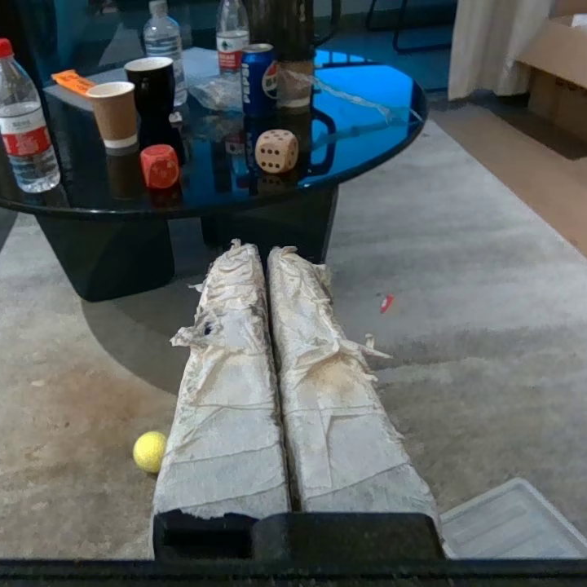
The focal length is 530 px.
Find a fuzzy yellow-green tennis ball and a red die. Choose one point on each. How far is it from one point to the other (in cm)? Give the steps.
Fuzzy yellow-green tennis ball: at (148, 449), depth ≈ 87.0 cm
Red die: at (160, 165), depth ≈ 74.3 cm
Difference in the image plane ≈ 43.6 cm
Depth difference = 87.0 − 74.3 = 12.7 cm
Straight-line distance = √(difference in the image plane² + depth difference²) = √(43.6² + 12.7²) = 45.4 cm
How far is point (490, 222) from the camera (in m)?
1.42
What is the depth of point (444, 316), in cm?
113.3
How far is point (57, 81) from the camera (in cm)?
127.3
